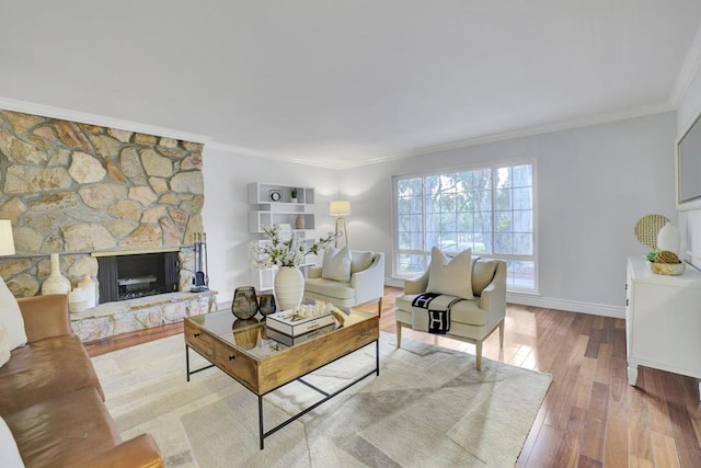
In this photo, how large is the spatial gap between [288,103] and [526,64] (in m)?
2.07

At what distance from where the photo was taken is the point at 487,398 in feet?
7.10

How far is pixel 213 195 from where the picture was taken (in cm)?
483

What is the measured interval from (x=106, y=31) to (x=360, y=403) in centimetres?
277

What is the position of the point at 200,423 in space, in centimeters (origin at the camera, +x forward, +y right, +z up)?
(194, -87, -111)

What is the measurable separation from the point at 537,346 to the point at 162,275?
14.2 feet

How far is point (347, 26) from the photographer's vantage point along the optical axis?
201cm

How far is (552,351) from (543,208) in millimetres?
2043

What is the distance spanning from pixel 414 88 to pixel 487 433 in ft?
8.59

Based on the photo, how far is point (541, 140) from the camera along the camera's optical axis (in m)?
4.26

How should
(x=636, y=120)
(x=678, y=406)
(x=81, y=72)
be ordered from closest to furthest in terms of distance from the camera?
(x=678, y=406) < (x=81, y=72) < (x=636, y=120)

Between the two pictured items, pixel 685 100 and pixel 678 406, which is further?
pixel 685 100

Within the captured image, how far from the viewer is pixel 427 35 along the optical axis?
210 centimetres

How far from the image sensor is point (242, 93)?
2.98 metres

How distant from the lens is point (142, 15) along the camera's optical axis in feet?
6.09

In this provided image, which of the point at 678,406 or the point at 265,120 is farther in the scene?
the point at 265,120

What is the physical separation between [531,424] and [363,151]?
4.36 meters

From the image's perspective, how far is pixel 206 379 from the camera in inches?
96.7

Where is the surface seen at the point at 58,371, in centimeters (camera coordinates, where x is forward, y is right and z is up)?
(167, -147, -69)

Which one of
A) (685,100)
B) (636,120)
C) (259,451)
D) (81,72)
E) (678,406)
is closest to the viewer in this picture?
(259,451)

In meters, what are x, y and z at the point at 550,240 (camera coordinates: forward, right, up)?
(4.25, 2.56, -0.08)

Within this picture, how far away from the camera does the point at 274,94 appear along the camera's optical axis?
303cm

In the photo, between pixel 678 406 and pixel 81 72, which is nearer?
pixel 678 406
